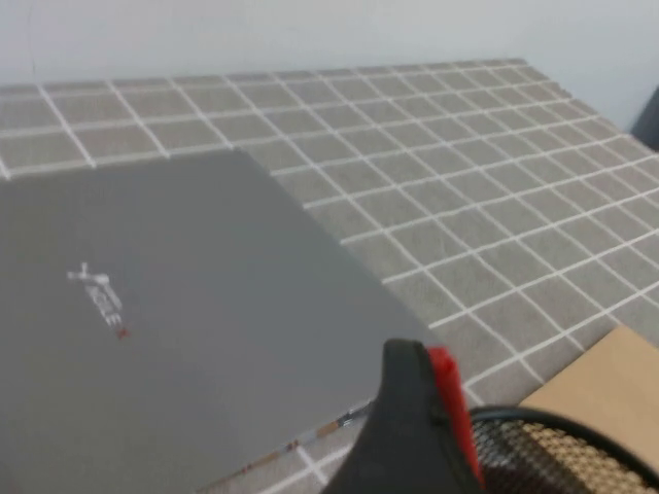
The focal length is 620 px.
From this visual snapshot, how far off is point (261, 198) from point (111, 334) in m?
0.146

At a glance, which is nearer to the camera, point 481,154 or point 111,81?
point 111,81

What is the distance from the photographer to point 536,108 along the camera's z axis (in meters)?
0.648

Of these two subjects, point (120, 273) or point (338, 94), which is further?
point (338, 94)

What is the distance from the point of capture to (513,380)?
32.8 cm

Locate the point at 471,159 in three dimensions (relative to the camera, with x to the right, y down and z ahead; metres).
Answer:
(0.122, -0.080, 0.519)

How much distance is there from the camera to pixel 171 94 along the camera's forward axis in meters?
0.471

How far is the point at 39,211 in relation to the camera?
0.331 m

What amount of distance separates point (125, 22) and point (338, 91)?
0.187 m

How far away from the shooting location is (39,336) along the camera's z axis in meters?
0.269

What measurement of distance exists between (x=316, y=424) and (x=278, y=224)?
14.2cm

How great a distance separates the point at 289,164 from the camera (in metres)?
0.439

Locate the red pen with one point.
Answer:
(453, 422)

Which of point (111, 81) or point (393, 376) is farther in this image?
point (111, 81)

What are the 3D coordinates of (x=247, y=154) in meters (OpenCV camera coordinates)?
(-0.052, -0.069, 0.429)

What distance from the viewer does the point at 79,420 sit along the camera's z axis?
24.3cm

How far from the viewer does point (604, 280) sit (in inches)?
16.82

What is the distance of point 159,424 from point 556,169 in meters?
0.425
